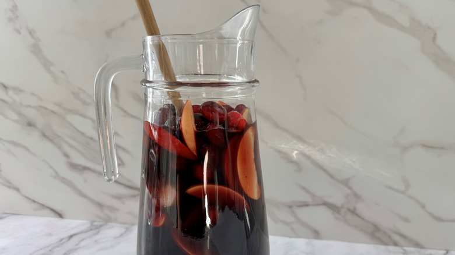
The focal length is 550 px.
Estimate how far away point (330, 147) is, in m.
0.59
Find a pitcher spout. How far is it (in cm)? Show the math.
Position in the image: (236, 26)
Opposite edges: (198, 37), (258, 16)
Apparent size = √((258 - 198)² + (37 - 16)²) = 64 px
Actual size ≈ 5.4 cm
Distance = focal length · actual size / apparent size = 550 · 5.4 / 64 = 46.4 cm
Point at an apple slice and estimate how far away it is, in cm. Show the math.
Position in the image: (247, 165)
Opposite edges: (246, 131), (251, 197)
Apparent size = √((251 - 246)² + (197 - 131)²) = 66 px
Actual size ≈ 5.7 cm
Distance = focal length · actual size / apparent size = 550 · 5.7 / 66 = 47.5 cm
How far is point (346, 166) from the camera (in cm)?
59.6
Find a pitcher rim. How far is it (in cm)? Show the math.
Position in the image: (192, 39)
Opposite edges: (142, 37), (253, 42)
Apparent size = √((253 - 142)² + (42 - 37)²) = 111 px
Actual size ≈ 9.2 cm
Distance = focal length · actual size / apparent size = 550 · 9.2 / 111 = 45.6 cm
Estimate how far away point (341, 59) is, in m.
0.56
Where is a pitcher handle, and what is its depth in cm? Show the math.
Position in the image: (106, 109)
Opposite edges: (105, 179), (116, 58)
Apparent size = √((116 - 105)² + (179 - 58)²) = 121 px
Actual size ≈ 11.2 cm
Distance = focal length · actual size / apparent size = 550 · 11.2 / 121 = 50.9 cm
